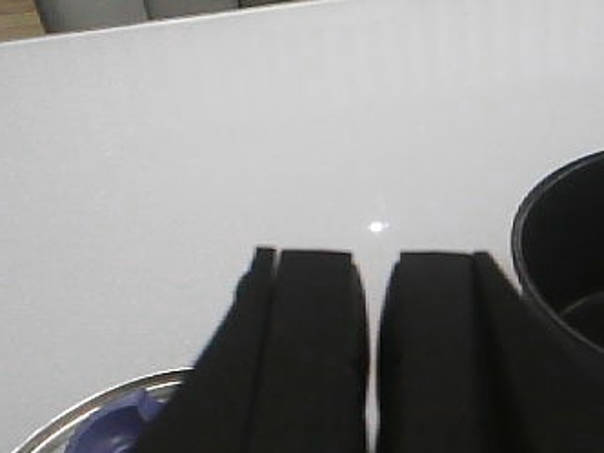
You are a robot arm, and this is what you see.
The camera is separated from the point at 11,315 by 52.9cm.
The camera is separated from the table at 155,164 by 65.0cm.
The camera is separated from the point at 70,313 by 52.4cm.
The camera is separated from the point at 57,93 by 75.8cm.
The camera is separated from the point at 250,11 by 86.9cm.
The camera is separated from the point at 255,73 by 75.4cm.
